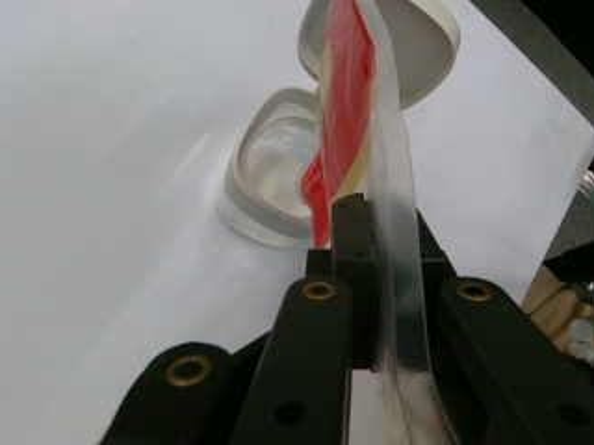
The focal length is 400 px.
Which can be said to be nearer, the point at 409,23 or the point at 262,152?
the point at 409,23

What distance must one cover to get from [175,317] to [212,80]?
0.184 metres

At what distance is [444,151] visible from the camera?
1.216 feet

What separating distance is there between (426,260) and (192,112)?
0.274 metres

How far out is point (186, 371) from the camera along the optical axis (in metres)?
0.062

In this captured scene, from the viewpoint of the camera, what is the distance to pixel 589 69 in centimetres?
112.9

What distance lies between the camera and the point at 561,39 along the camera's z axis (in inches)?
44.08

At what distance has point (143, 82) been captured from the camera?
0.311m

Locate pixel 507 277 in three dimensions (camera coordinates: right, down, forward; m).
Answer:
(0.201, 0.052, 0.368)

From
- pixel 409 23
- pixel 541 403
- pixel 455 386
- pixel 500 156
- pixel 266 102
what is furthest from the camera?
pixel 500 156

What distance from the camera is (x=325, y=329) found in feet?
0.213

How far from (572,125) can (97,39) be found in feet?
1.524

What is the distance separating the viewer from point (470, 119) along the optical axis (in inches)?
15.14

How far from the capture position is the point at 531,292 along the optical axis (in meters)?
0.418

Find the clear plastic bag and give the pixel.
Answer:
[396, 241]

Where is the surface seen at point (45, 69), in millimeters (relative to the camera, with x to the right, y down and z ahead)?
(-175, -107, 295)

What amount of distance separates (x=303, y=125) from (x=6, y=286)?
21.2 centimetres

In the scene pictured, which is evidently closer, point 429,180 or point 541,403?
point 541,403
